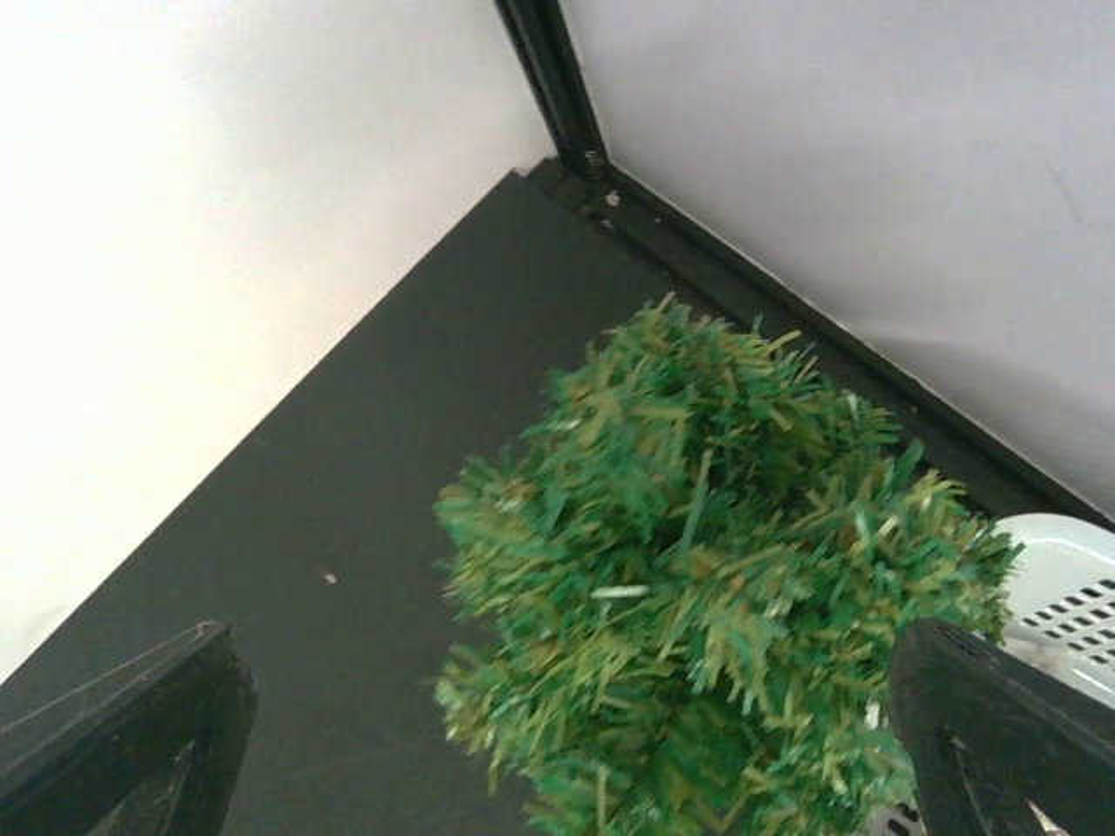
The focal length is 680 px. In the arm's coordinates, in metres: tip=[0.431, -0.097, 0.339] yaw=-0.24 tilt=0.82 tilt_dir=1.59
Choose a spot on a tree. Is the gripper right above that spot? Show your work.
Tree: pixel (629, 573)
Where the gripper would land: (653, 655)
Gap right in the image ≈ -0.003 m
Gap up in the image ≈ 0.019 m
Image right, in the arm's axes = (cos(yaw), sin(yaw)) = (cos(-0.24), sin(-0.24)) = (0.971, -0.238)
Image up, in the arm's axes = (-sin(yaw), cos(yaw)) = (0.238, 0.971)
Move = gap right · image right + gap up · image up = -0.003 · (0.971, -0.238) + 0.019 · (0.238, 0.971) = (0.002, 0.019) m
New position = tip + move = (0.431, -0.097) + (0.002, 0.019) = (0.433, -0.078) m
Distance to move = √(0.002² + 0.019²) = 0.019 m
Lined up (within 0.02 m)? 0.019 < 0.02, so yes
